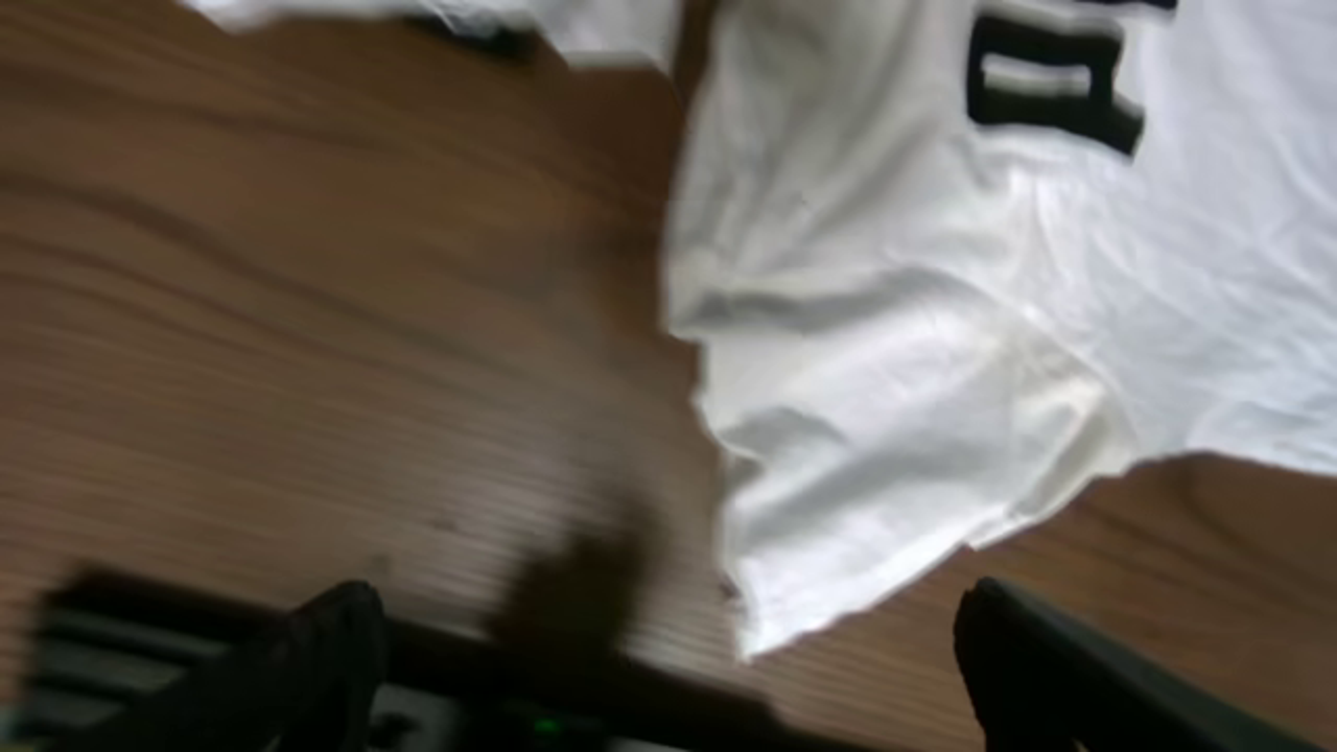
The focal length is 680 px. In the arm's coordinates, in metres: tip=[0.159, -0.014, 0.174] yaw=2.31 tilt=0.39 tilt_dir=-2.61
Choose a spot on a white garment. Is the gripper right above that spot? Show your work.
White garment: pixel (999, 310)
Going straight down, the gripper lands at: (633, 423)
Offset right in the image ≈ 0.156 m
Offset up in the image ≈ 0.049 m
Image right, in the arm's axes = (cos(yaw), sin(yaw)) = (cos(2.31), sin(2.31)) = (-0.674, 0.739)
Image up, in the arm's axes = (-sin(yaw), cos(yaw)) = (-0.739, -0.674)
Move = offset right · image right + offset up · image up = 0.156 · (-0.674, 0.739) + 0.049 · (-0.739, -0.674) = (-0.141, 0.082) m
Goal = tip + move = (0.159, -0.014) + (-0.141, 0.082) = (0.018, 0.068) m
Length of the move = √((-0.141)² + 0.082²) = 0.163 m
Lined up (within 0.02 m)? 0.163 ≥ 0.02, so no
